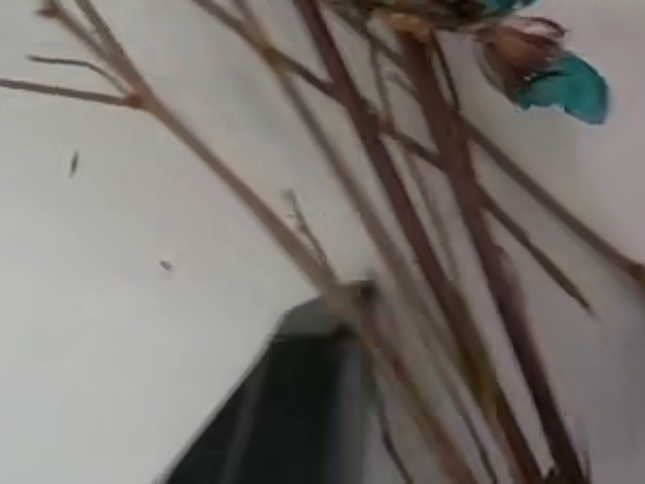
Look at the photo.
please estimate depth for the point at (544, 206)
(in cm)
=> 10.6 cm
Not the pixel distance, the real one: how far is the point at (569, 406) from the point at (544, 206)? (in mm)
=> 26 mm
